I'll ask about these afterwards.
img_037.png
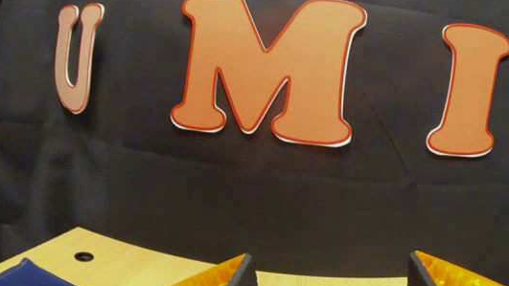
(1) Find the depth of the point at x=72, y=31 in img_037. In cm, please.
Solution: 61.0 cm
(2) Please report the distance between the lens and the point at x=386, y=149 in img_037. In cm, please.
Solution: 56.6 cm
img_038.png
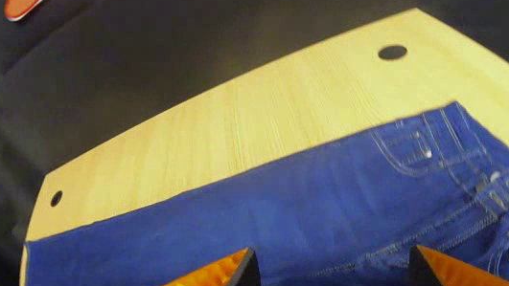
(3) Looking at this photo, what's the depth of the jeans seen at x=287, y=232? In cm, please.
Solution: 33.8 cm
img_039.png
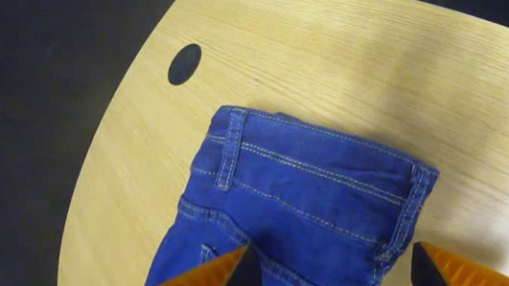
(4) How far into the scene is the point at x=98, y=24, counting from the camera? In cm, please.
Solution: 34.5 cm
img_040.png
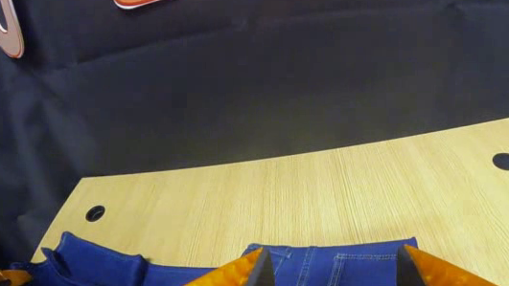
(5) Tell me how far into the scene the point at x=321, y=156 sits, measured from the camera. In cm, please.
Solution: 62.0 cm
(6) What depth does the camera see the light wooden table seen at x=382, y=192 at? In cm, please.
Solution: 48.7 cm
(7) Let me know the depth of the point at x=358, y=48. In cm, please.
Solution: 44.5 cm
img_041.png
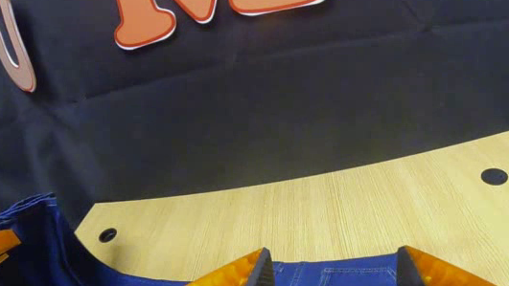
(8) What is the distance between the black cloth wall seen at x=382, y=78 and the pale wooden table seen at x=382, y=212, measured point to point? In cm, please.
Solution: 27.4 cm
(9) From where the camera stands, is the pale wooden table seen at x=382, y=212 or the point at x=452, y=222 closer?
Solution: The point at x=452, y=222
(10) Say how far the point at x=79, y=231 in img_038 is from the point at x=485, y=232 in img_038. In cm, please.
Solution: 66.9 cm
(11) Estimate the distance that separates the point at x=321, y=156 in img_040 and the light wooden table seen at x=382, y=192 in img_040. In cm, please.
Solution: 16.9 cm
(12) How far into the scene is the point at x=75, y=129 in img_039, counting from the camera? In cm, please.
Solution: 41.8 cm
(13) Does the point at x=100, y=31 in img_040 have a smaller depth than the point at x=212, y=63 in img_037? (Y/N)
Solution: Y
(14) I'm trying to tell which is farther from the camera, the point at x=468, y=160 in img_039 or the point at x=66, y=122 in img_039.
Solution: The point at x=66, y=122 in img_039
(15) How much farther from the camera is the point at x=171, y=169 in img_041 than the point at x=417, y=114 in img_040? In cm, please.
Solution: 16.1 cm
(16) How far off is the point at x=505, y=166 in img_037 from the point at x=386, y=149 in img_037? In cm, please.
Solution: 29.8 cm
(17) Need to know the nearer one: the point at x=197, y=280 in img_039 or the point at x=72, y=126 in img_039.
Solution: The point at x=197, y=280 in img_039
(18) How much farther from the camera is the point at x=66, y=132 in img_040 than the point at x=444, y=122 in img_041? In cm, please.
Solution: 12.5 cm
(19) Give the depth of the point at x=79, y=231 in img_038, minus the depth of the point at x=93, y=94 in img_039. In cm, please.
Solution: 12.4 cm
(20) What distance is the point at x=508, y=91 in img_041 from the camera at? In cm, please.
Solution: 46.2 cm
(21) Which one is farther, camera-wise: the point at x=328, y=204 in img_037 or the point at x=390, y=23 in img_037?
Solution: The point at x=328, y=204 in img_037
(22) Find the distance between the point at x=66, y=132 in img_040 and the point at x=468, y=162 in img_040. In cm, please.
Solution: 88.9 cm
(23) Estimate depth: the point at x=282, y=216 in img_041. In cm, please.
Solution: 58.8 cm
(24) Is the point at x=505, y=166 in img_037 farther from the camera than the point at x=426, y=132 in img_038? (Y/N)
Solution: Y
